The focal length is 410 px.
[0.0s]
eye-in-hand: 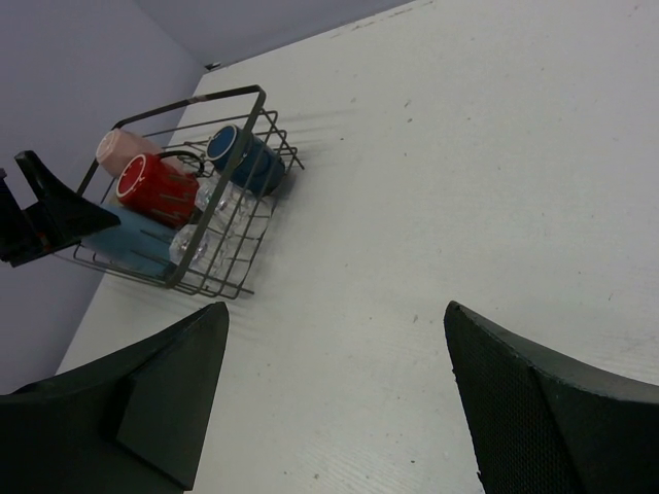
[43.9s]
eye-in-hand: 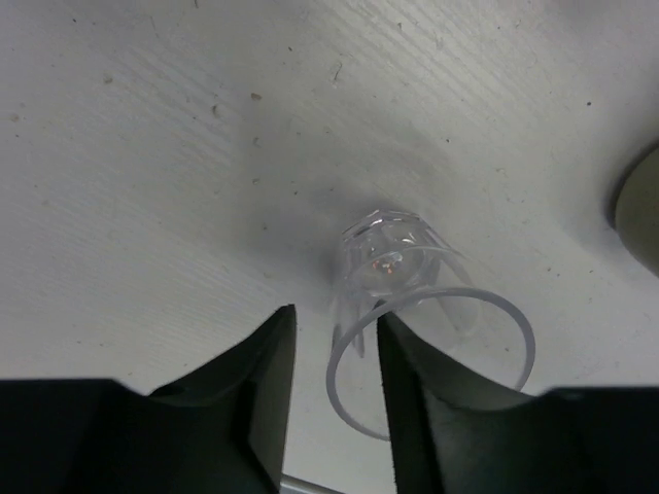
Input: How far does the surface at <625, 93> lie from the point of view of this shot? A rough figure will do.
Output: Estimated at 6 in.
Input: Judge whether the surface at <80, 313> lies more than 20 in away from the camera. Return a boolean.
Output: false
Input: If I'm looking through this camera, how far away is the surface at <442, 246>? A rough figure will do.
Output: About 7 in from the camera.
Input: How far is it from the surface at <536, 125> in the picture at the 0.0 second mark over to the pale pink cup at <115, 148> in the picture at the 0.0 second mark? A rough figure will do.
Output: About 22 in apart.
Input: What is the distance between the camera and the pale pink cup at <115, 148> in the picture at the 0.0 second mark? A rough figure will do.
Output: Estimated at 23 in.
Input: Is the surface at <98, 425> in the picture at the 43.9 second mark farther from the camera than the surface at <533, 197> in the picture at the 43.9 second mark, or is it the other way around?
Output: The surface at <533, 197> in the picture at the 43.9 second mark.
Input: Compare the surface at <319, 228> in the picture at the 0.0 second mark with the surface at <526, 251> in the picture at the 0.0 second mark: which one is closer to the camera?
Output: The surface at <526, 251> in the picture at the 0.0 second mark, by the look of it.
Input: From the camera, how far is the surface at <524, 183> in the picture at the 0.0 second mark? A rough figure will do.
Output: The surface at <524, 183> in the picture at the 0.0 second mark sits about 14 in away.
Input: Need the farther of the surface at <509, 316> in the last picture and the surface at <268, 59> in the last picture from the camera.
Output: Probably the surface at <509, 316> in the last picture.
